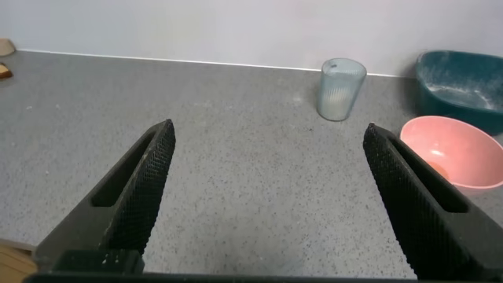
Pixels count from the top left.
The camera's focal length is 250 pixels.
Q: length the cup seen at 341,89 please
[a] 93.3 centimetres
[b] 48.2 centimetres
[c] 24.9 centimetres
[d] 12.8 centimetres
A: d
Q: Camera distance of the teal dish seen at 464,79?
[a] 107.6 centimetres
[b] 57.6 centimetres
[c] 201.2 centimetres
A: b
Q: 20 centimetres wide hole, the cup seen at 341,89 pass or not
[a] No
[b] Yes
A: b
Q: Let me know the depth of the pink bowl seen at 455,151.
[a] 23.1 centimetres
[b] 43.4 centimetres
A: b
